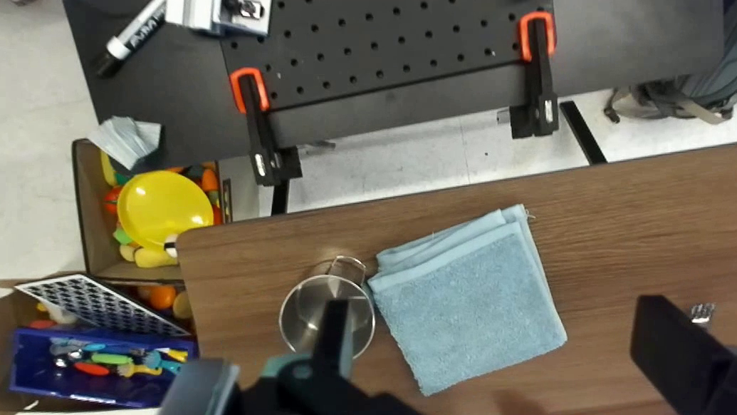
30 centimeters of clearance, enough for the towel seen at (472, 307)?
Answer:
Yes.
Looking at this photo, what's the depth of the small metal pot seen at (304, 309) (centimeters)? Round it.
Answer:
59 centimeters.
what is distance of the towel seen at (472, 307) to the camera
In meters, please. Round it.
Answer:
0.57 meters.
